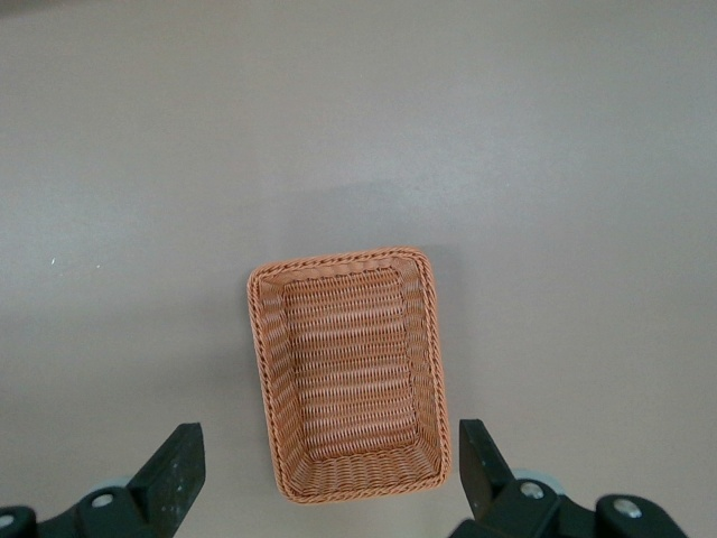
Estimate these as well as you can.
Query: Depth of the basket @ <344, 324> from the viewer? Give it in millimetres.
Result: Depth: 621 millimetres.
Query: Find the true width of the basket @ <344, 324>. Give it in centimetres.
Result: Around 23.6 centimetres, I'd say.
